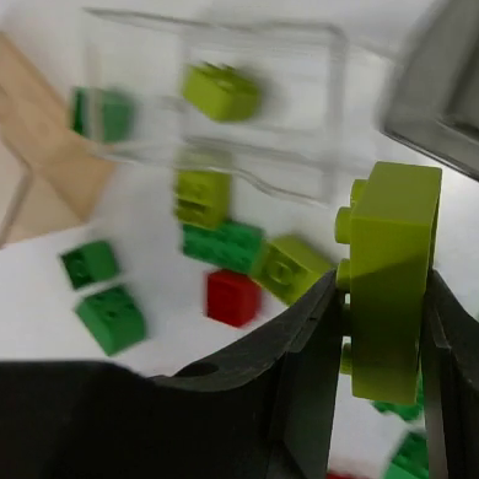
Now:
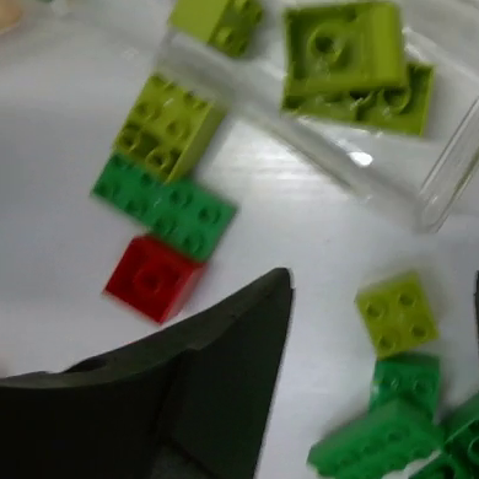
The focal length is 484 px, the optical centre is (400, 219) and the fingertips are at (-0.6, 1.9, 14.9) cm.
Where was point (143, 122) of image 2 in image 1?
[181, 197]
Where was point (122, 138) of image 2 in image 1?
[177, 210]
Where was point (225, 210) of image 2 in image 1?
[253, 234]
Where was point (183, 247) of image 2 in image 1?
[239, 269]
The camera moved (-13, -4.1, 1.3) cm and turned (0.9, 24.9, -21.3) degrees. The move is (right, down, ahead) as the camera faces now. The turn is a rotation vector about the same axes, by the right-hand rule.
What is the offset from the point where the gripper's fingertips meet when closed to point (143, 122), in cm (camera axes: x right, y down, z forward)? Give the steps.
In image 1: (181, 197)
Lens distortion: small
Without the rotation = (181, 197) rotated by (-0.9, -24.9, 21.3) degrees = (-118, 41)
Disparity in x = -118 - 143 = -261 px
Pixels from centre = -118 - 400 = -518 px
Depth = (focal length * move right - pixels from centre * move ahead) / disparity = (484 * (-13) - (-518) * 1.3) / (-261) = (-6292 - (-673.4)) / (-261) = -5618.6 / (-261) = 21.5 cm
Right of the camera = (x - centre x) * depth / focal length = (143 - 400) * 21.5 / 484 = -11.4 cm
Down from the camera = (y - centre y) * depth / focal length = (122 - 219) * 21.5 / 484 = -4.3 cm
Offset = (right, down, depth) - fingertips = (-11.4, -4.3, 21.5) - (-0.6, 1.9, 14.9) = (-10.8, -6.2, 6.6) cm
If I closed now, would that point be between the fingertips? no
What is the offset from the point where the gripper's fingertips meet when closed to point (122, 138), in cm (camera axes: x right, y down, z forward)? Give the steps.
In image 1: (177, 210)
Lens distortion: small
Without the rotation = (177, 210) rotated by (-0.9, -24.9, 21.3) degrees = (-133, 55)
Disparity in x = -133 - 122 = -255 px
Pixels from centre = -133 - 400 = -533 px
Depth = (focal length * move right - pixels from centre * move ahead) / disparity = (484 * (-13) - (-533) * 1.3) / (-255) = (-6292 - (-692.9)) / (-255) = -5599.1 / (-255) = 22.0 cm
Right of the camera ≈ -12.8 cm
Down from the camera ≈ -3.8 cm
Offset = (right, down, depth) - fingertips = (-12.8, -3.8, 22.0) - (-0.6, 1.9, 14.9) = (-12.2, -5.7, 7.1) cm
If I closed now, would that point be between the fingertips? no
